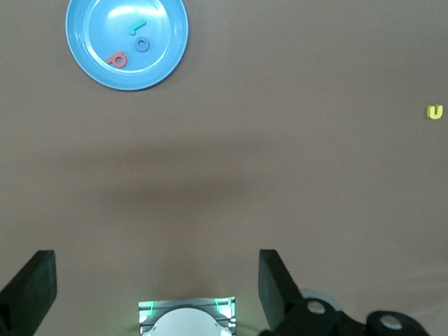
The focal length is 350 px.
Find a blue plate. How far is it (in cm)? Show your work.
Position in the image: (127, 18)
Edge pixels: (66, 27), (188, 27)
Size in pixels = 188 - 66 = 122 px
Physical size ≈ 19.7 cm
Distance = focal length · physical size / size in pixels = 350 · 19.7 / 122 = 56.5 cm
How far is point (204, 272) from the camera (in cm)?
67.9
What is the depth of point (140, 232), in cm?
65.6
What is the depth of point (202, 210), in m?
0.650
